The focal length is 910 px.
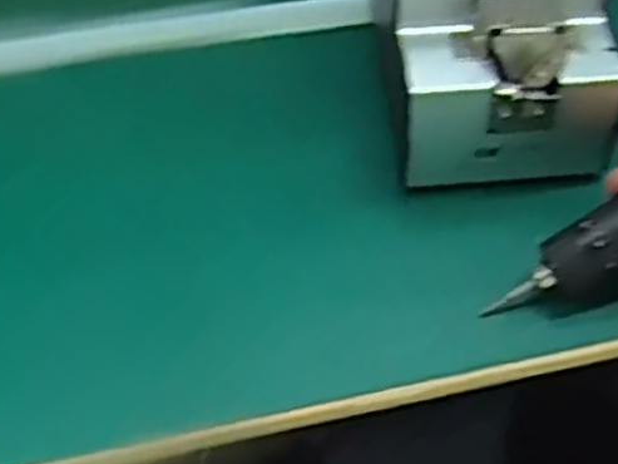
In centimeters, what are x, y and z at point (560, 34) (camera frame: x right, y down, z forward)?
(13.7, -10.8, 48.3)

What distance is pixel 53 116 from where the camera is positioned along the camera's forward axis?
636 mm

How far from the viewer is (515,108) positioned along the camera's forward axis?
49.1 cm

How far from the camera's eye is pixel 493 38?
18.88 inches

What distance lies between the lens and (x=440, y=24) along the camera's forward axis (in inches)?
19.93

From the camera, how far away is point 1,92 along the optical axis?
0.63 meters

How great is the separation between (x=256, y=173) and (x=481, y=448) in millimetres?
317

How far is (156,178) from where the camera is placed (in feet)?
2.15

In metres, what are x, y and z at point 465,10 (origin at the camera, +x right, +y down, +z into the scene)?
(0.089, -0.126, 0.508)

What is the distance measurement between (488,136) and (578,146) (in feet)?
0.20

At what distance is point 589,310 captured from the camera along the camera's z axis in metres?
0.47

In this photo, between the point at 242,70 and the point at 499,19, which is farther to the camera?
the point at 242,70

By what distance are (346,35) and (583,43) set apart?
0.18 metres

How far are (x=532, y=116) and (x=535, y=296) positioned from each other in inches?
3.97

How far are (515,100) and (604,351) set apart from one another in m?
0.14

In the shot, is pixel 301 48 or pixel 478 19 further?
pixel 301 48

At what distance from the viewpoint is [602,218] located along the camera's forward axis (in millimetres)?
460

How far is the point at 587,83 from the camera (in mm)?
479

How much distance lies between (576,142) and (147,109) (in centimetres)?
29.1

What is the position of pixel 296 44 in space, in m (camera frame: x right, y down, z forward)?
(-0.009, -0.129, 0.625)

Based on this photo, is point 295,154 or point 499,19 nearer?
point 499,19
